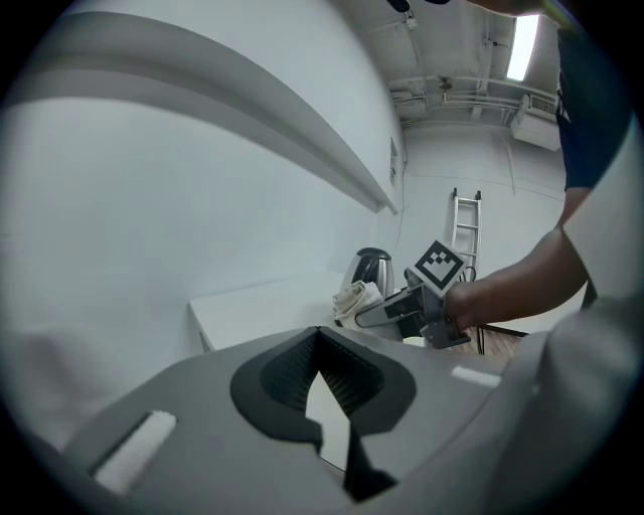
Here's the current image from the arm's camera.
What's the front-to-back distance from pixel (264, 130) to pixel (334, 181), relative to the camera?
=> about 406 millimetres
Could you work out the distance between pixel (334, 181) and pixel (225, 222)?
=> about 655 millimetres
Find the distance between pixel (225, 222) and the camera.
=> about 431 millimetres
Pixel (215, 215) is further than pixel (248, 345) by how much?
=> about 326 millimetres
